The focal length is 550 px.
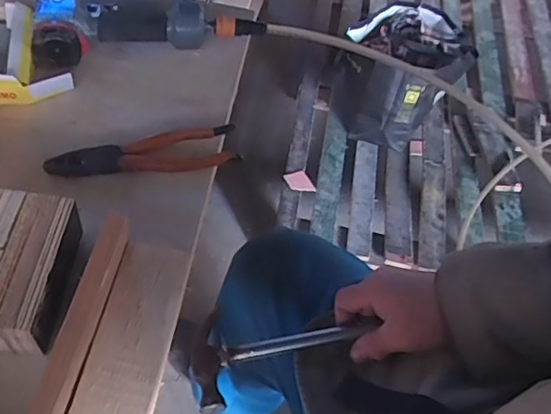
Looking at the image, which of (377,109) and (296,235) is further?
(377,109)

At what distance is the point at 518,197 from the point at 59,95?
103.0cm

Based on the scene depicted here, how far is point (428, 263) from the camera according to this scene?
1.138 m

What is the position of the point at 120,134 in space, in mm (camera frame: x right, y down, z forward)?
(-168, -79, 578)

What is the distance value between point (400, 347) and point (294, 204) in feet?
2.200

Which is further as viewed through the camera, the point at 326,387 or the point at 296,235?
the point at 296,235

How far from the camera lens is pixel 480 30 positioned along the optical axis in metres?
1.644

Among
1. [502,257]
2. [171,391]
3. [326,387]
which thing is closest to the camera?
[502,257]

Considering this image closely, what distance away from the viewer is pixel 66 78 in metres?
0.589

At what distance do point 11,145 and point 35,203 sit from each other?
5.56 inches

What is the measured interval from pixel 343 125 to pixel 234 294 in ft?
2.397

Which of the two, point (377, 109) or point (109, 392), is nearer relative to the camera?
point (109, 392)

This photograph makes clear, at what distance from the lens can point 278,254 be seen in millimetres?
674

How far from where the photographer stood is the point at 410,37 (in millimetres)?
1283

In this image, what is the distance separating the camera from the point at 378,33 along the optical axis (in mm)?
1306

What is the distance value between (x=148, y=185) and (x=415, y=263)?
2.405 feet

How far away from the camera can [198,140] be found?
0.581 meters

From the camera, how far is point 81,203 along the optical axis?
0.521m

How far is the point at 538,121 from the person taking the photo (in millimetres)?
1433

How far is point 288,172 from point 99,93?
2.173ft

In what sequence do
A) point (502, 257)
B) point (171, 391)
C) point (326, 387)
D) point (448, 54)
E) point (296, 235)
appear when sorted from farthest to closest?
point (448, 54)
point (171, 391)
point (296, 235)
point (326, 387)
point (502, 257)

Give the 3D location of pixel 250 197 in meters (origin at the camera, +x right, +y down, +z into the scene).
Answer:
(-0.061, -0.023, 1.325)

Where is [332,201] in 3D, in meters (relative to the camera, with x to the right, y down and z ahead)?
(0.124, -0.013, 1.200)
